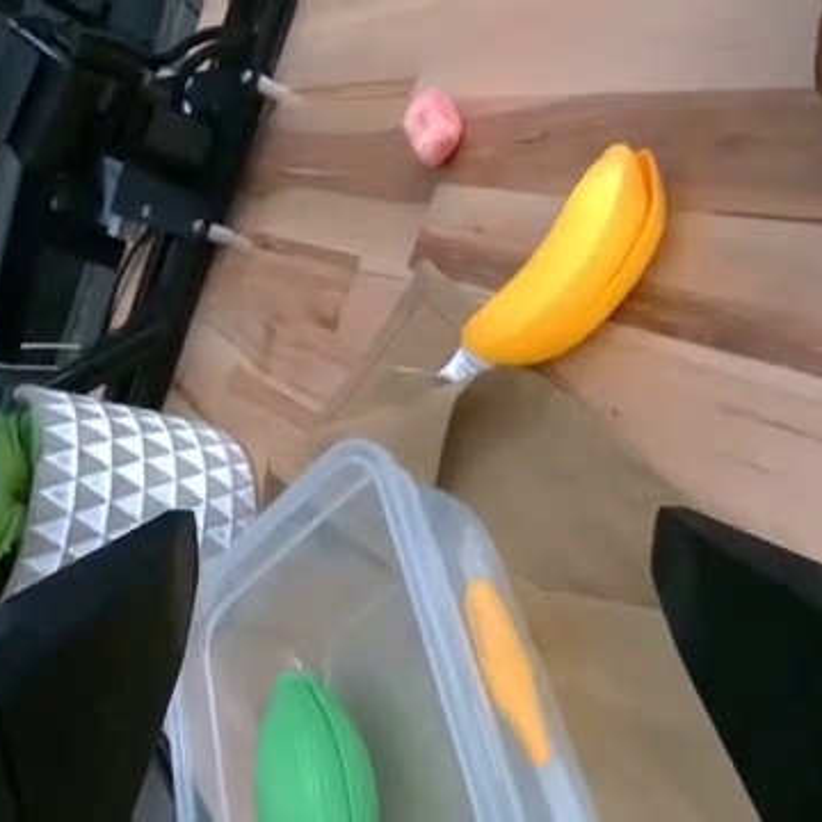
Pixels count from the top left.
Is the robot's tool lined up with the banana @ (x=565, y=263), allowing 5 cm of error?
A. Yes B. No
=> B. No
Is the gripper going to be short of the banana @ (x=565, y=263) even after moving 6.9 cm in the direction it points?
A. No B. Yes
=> B. Yes
